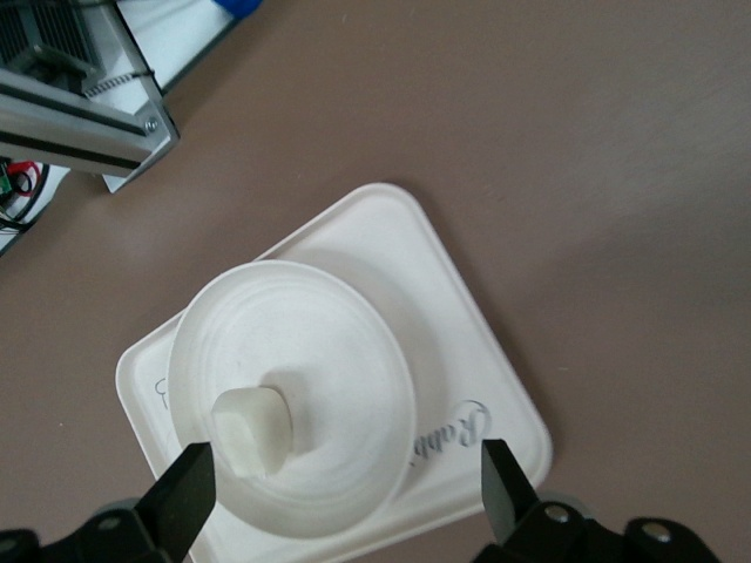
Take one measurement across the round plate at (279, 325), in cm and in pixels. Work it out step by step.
Actual size ≈ 20.0 cm
Edges: (212, 280), (370, 512)
Apparent size = √((370 − 212)² + (512 − 280)²) = 281 px
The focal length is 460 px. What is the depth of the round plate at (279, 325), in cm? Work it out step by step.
Depth = focal length × actual size ÷ apparent size = 460 × 20.0 ÷ 281 = 32.7 cm
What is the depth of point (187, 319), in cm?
34.8
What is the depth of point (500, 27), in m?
0.276
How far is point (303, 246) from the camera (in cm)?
32.8
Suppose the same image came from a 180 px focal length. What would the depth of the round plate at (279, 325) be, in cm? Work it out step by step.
Depth = focal length × actual size ÷ apparent size = 180 × 20.0 ÷ 281 = 12.8 cm
